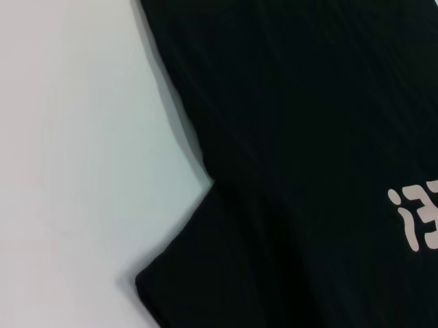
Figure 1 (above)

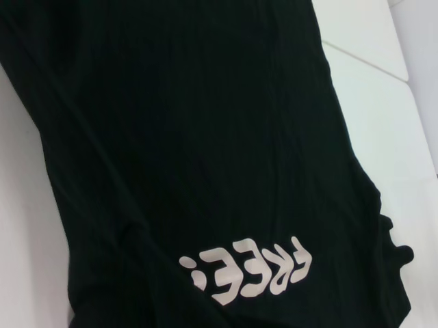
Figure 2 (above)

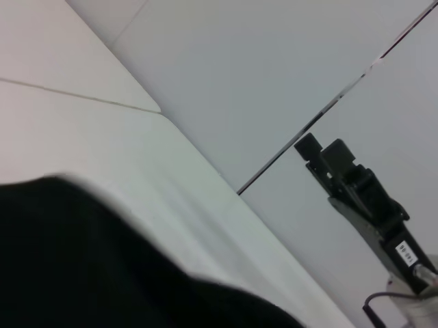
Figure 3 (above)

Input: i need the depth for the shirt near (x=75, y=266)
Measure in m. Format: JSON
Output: {"result_m": 0.289}
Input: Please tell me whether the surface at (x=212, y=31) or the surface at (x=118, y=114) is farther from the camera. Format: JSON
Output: {"result": "surface at (x=212, y=31)"}
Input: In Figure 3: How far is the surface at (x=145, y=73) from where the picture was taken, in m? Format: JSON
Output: {"result_m": 0.802}
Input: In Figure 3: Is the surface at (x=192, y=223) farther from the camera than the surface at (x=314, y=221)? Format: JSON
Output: {"result": false}
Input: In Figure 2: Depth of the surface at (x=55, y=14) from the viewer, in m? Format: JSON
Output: {"result_m": 0.303}
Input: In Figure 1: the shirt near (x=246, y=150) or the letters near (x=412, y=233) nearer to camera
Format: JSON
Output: {"result": "shirt"}
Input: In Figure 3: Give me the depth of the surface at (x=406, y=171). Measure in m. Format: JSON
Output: {"result_m": 0.628}
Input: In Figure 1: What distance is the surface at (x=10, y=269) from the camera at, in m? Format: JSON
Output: {"result_m": 0.167}
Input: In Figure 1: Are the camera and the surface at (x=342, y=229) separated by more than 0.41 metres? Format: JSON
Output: {"result": false}
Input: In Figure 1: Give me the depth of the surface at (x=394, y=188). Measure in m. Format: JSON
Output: {"result_m": 0.340}
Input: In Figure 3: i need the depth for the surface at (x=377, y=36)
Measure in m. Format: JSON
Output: {"result_m": 0.633}
